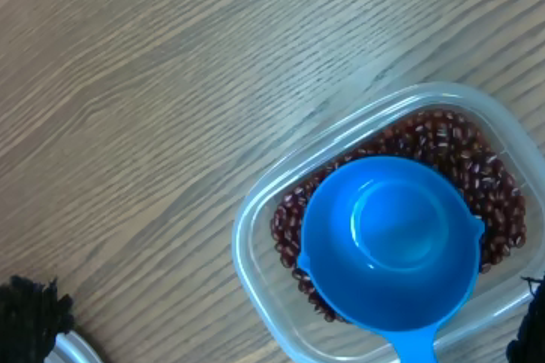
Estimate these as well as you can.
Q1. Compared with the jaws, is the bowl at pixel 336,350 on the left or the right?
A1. Right.

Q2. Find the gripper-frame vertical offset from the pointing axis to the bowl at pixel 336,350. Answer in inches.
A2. Down: 5.7 in.

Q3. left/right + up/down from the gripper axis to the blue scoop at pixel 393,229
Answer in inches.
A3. Right: 2.1 in and down: 3.7 in.

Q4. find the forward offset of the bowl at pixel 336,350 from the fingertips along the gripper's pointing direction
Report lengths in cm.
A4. Approximately 11.5 cm.

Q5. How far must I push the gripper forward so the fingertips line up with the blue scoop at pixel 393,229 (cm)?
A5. Approximately 15.1 cm.

